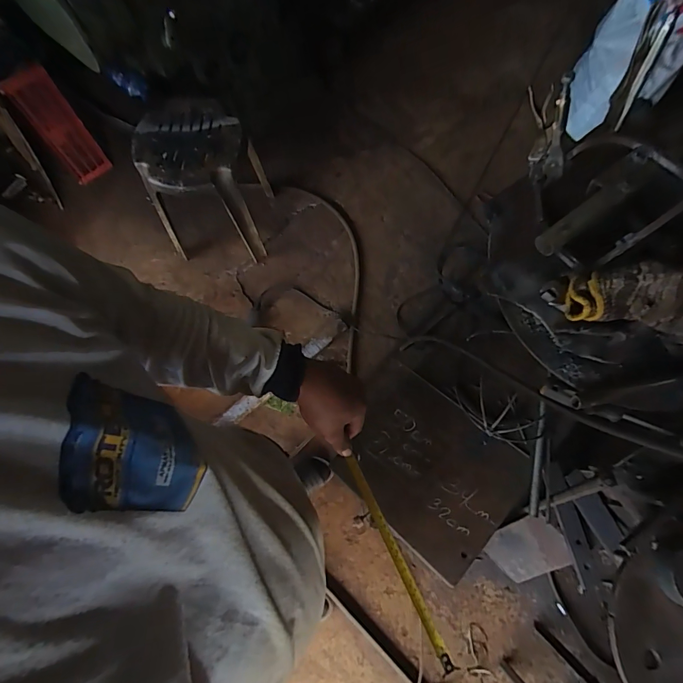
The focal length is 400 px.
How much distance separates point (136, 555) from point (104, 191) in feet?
5.76

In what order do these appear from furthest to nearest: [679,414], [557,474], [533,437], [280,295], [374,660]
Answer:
[280,295]
[374,660]
[557,474]
[533,437]
[679,414]

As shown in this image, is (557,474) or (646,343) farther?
(557,474)

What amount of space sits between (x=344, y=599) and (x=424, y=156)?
1696 mm

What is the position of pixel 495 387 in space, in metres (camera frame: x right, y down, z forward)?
(0.342, 0.101, 0.883)

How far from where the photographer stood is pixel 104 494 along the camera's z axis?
0.660 feet

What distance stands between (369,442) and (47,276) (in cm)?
68.2

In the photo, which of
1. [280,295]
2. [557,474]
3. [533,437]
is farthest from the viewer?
[280,295]

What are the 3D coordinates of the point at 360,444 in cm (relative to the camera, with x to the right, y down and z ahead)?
(3.8, 21.0, 81.3)

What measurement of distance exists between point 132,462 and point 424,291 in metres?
1.35

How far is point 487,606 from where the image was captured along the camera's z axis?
3.918 feet

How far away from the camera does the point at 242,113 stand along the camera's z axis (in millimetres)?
1407

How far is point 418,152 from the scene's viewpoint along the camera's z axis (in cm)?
172.7

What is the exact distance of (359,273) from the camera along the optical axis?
1.54 meters

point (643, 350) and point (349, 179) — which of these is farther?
point (349, 179)

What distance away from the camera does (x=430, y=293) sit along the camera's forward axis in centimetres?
146.4

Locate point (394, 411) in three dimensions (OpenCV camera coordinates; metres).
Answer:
(0.113, 0.149, 0.843)

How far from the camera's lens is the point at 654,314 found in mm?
511

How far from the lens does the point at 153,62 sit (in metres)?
1.05

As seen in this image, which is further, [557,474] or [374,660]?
[374,660]

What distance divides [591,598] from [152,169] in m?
1.80

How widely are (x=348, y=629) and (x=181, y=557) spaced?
3.964 feet

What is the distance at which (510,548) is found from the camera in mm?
1116
